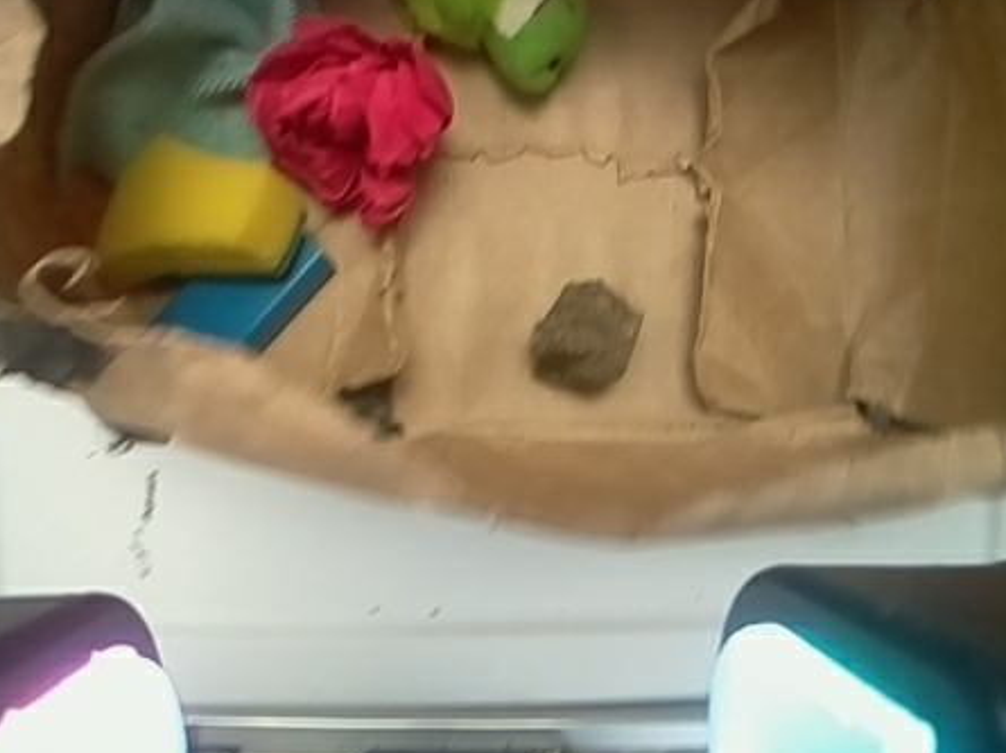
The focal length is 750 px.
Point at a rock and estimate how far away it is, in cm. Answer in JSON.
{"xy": [584, 340], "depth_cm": 23.8}
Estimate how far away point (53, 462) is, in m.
0.260
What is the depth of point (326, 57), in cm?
22.5
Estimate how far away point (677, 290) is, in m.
0.261
